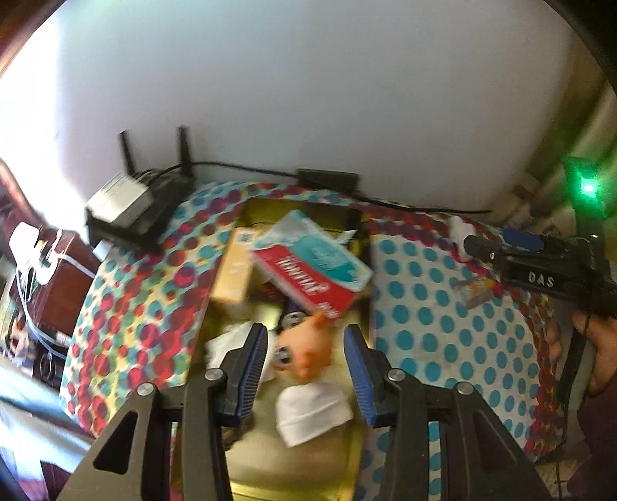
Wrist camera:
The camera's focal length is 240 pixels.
distance from camera to the router at (131, 208) in centimetres? -> about 26.1 cm
Does the tan carton at (233, 270) lie farther from the camera than the white cloth at (312, 412)? True or false? -> true
If you measured straight from the white cloth at (312, 412) to the router at (131, 208) with a ruler, what would you get in centimetres? -> about 33.4 cm
From this vantage point, how far off is the tin at (289, 462) in centimetres? -> about 17.0 cm
I'm wondering how far the spot at (209, 294) is from the spot at (379, 370). Report lengths in centimetres. -> about 17.4 cm
